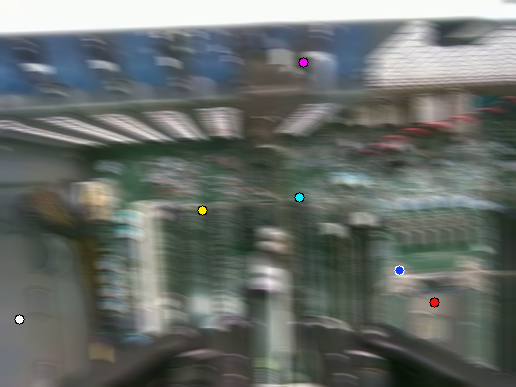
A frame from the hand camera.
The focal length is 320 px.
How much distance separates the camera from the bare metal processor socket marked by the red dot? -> 22.7 cm.
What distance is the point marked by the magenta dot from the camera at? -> Estimated at 10.6 cm.
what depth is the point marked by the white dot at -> It's 14.3 cm away.
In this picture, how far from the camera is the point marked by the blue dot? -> 22.5 cm.
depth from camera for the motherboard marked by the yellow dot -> It's roughly 21.1 cm from the lens.
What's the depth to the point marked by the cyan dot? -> I'd estimate 21.8 cm.
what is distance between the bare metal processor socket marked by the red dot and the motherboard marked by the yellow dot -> They're about 17.9 cm apart.
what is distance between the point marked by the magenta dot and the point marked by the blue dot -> 17.6 cm
